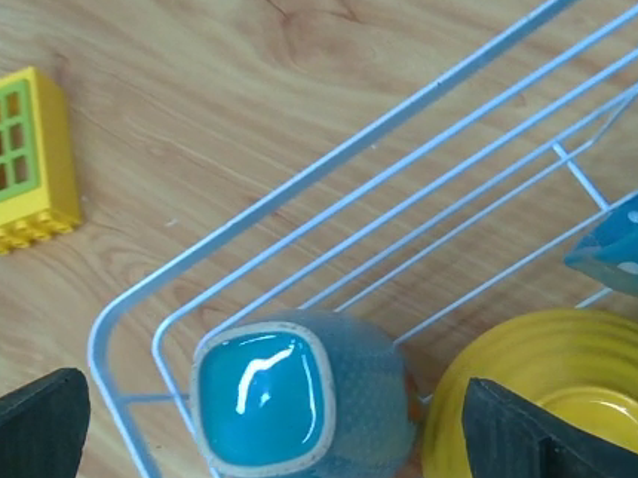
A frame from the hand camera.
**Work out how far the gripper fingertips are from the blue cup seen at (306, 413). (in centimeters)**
Close to 5.4 centimetres.

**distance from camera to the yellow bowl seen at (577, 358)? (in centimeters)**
It's 24.5 centimetres away.

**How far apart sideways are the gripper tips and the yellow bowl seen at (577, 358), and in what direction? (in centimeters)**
Looks like 11.4 centimetres to the right.

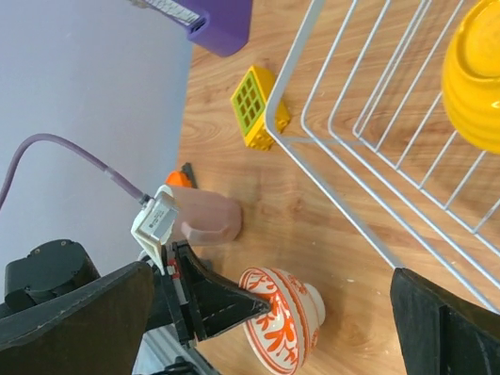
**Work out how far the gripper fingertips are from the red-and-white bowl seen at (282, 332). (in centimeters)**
Close to 28.3 centimetres.

